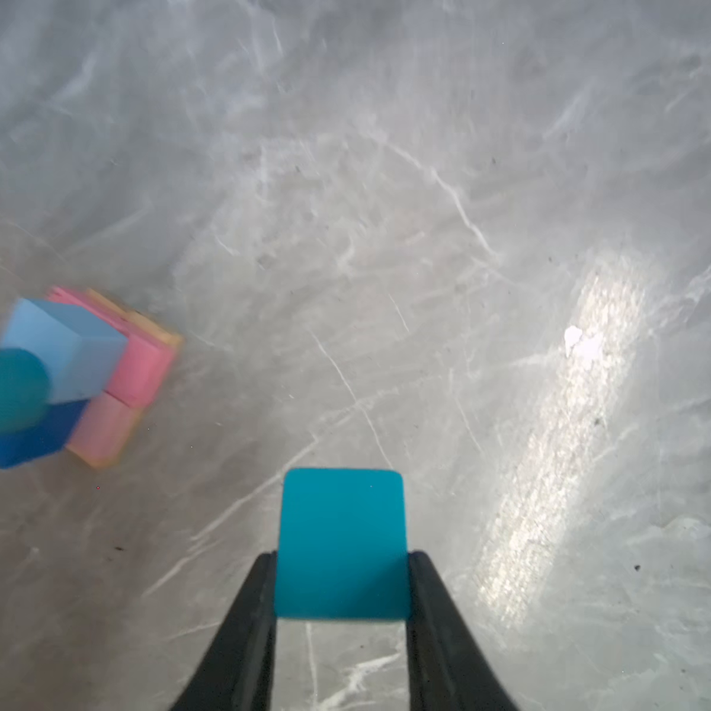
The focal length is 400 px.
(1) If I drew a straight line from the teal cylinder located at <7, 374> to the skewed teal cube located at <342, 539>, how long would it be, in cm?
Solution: ~12.6 cm.
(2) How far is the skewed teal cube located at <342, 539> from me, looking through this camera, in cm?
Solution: ~9.1 cm.
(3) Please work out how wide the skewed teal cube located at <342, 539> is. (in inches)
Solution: ~1.1 in.
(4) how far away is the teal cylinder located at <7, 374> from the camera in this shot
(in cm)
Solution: ~13.5 cm.
